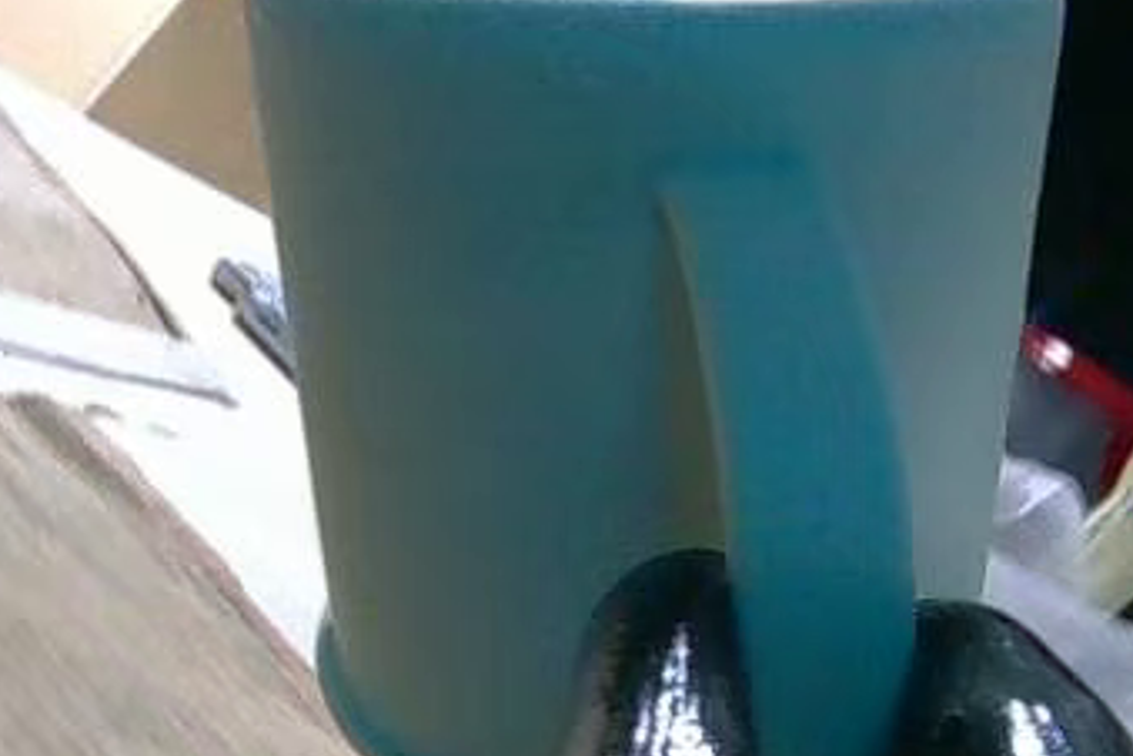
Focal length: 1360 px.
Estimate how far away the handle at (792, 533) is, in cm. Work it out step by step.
Physical size ≈ 1.2 cm
Edges: (725, 544), (907, 516)
Size in pixels = √((907 - 725)² + (544 - 516)²) = 184 px
Distance = focal length · physical size / size in pixels = 1360 · 1.2 / 184 = 8.9 cm
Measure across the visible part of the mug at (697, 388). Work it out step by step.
Physical size ≈ 6.7 cm
Edges: (294, 334), (1000, 430)
Size in pixels = √((1000 - 294)² + (430 - 334)²) = 712 px
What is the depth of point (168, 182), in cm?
55.8
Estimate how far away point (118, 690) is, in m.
0.233
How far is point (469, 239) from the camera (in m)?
0.107
